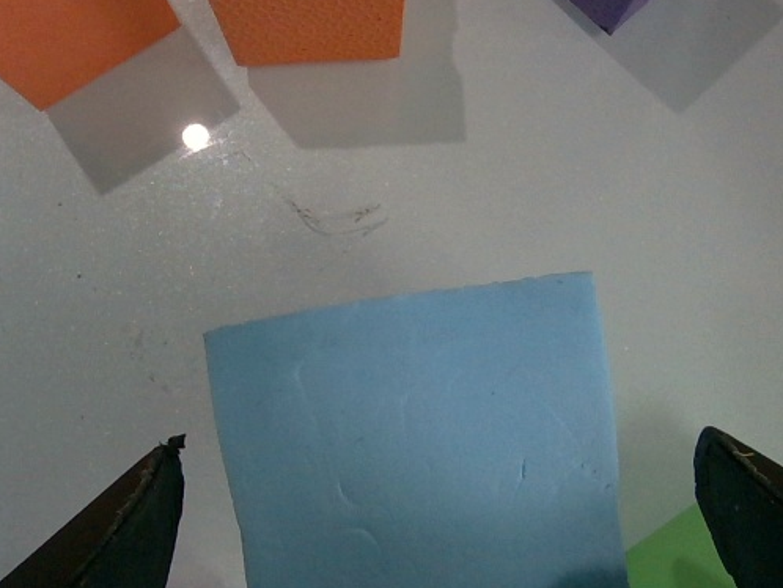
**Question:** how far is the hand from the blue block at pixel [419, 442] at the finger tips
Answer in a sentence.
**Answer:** The distance from the fingertips to the blue block at pixel [419, 442] is 1.5 cm.

